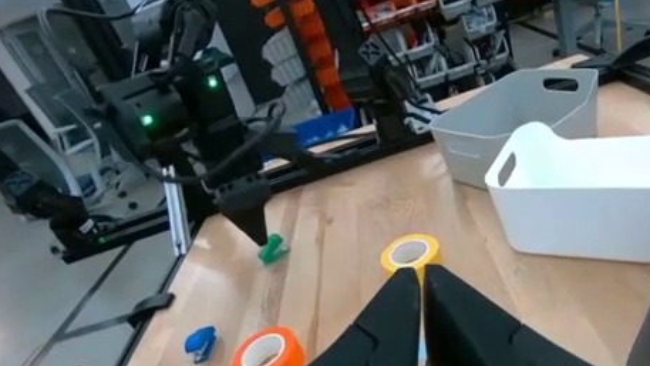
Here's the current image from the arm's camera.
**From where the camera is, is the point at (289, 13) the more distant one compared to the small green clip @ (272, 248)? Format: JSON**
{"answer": true}

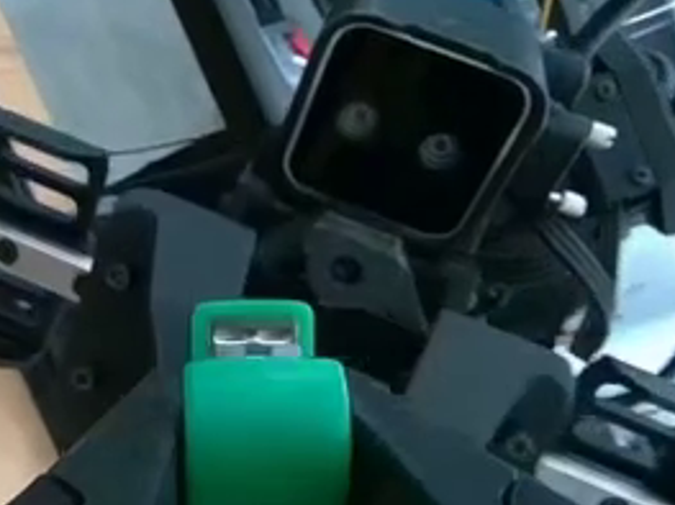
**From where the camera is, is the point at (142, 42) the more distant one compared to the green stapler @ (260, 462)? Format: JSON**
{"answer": true}

